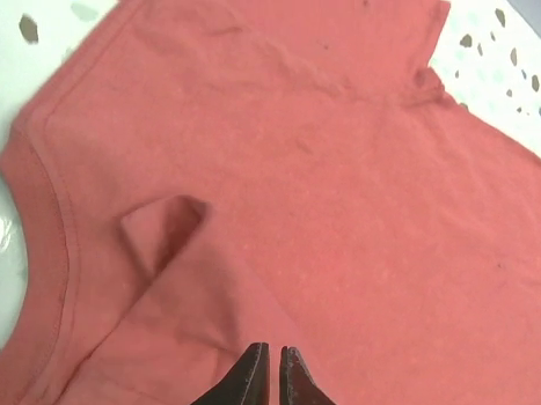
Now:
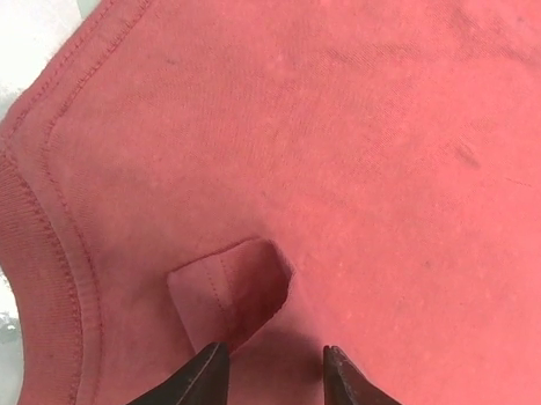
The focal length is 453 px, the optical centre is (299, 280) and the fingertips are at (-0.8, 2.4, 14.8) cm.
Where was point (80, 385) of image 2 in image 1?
[67, 292]
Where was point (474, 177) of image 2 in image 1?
[311, 159]
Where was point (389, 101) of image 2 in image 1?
[249, 114]
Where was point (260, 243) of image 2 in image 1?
[180, 197]
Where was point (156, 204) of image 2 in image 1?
[112, 169]
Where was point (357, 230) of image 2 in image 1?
[242, 191]
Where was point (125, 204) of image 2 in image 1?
[93, 167]
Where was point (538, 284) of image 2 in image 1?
[369, 229]
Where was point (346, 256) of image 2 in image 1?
[237, 207]
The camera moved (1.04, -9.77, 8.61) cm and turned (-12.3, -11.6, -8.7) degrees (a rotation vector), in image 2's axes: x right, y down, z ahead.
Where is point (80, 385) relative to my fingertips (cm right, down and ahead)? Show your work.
In image 1: (67, 292)
Lens distortion: small
Without the rotation = (67, 292) rotated by (12.3, 11.6, 8.7) degrees = (177, 170)
Disparity in y = 170 - 385 = -215 px
Pixels from centre = 170 - 280 = -110 px
Depth = (focal length * move down - pixels from centre * move ahead) / disparity = (453 * (-9.77) - (-110) * 8.61) / (-215) = (-4425.81 - (-947.1)) / (-215) = -3478.71 / (-215) = 16.2 cm
Right of the camera = (x - centre x) * depth / focal length = (80 - 299) * 16.2 / 453 = -7.8 cm
Down from the camera = (y - centre y) * depth / focal length = (385 - 280) * 16.2 / 453 = 3.8 cm
Offset = (right, down, depth) - fingertips = (-7.8, 3.8, 16.2) - (-0.8, 2.4, 14.8) = (-7.0, 1.4, 1.4) cm
Would the fingertips close on that exact spot? no
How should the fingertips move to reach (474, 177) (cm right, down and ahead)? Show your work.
In image 1: (311, 159)
Lens distortion: small
Without the rotation = (311, 159) rotated by (12.3, 11.6, 8.7) degrees = (439, 52)
Disparity in y = 52 - 177 = -125 px
Pixels from centre = 52 - 280 = -228 px
Depth = (focal length * move down - pixels from centre * move ahead) / disparity = (453 * (-9.77) - (-228) * 8.61) / (-125) = (-4425.81 - (-1963.08)) / (-125) = -2462.73 / (-125) = 19.7 cm
Right of the camera = (x - centre x) * depth / focal length = (474 - 299) * 19.7 / 453 = 7.6 cm
Down from the camera = (y - centre y) * depth / focal length = (177 - 280) * 19.7 / 453 = -4.5 cm
Offset = (right, down, depth) - fingertips = (7.6, -4.5, 19.7) - (-0.8, 2.4, 14.8) = (8.4, -6.9, 4.9) cm
Would the fingertips close on that exact spot? no
